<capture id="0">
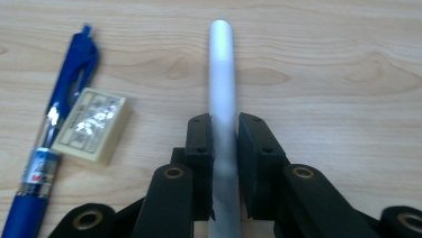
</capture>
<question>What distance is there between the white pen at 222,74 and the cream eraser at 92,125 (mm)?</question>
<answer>61</answer>
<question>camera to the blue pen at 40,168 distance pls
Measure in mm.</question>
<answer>100</answer>
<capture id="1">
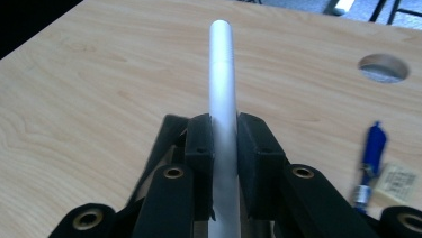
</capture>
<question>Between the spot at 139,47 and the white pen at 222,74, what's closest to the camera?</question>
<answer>white pen at 222,74</answer>
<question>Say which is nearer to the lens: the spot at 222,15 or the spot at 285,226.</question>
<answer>spot at 285,226</answer>
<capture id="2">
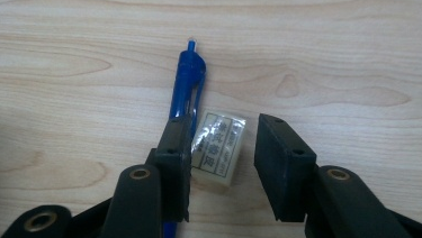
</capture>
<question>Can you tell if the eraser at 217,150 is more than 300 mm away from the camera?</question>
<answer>No</answer>
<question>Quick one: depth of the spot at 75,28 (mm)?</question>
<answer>160</answer>
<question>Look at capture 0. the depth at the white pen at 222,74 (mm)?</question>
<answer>109</answer>
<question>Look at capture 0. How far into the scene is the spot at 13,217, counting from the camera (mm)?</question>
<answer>92</answer>
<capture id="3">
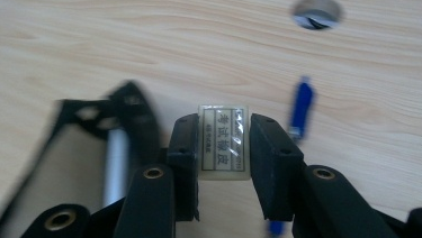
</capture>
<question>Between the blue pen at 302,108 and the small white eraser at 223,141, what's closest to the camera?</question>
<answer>small white eraser</answer>
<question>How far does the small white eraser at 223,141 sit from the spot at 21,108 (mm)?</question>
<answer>252</answer>
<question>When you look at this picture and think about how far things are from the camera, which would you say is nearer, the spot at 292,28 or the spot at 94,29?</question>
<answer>spot at 292,28</answer>
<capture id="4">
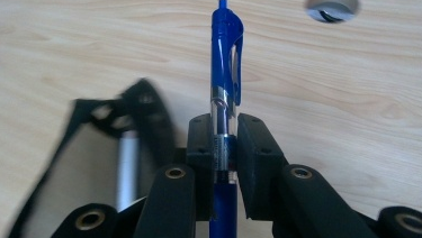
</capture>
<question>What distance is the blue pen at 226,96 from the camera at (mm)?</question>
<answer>97</answer>
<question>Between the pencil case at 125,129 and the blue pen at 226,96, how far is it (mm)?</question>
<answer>151</answer>
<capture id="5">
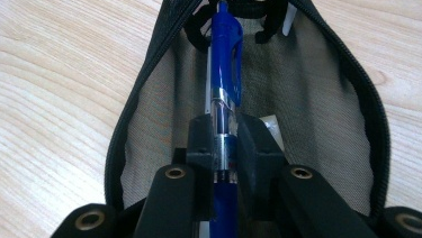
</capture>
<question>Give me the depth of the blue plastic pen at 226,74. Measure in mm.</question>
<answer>106</answer>
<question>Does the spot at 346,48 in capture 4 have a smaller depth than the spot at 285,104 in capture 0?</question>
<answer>No</answer>
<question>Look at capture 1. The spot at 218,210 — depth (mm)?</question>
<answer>91</answer>
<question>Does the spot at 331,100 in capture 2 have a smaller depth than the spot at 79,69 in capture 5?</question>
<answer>Yes</answer>
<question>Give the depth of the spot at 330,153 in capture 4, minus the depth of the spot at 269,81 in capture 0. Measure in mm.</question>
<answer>60</answer>
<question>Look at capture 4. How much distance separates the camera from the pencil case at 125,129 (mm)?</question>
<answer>220</answer>
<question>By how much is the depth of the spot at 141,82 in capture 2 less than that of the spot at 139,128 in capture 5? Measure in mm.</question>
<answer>24</answer>
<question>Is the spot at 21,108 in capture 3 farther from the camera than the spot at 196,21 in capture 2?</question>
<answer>Yes</answer>
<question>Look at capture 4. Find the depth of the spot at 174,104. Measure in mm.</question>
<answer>230</answer>
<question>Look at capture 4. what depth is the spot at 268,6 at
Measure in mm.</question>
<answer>263</answer>
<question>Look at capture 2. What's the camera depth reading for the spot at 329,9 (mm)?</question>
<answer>147</answer>
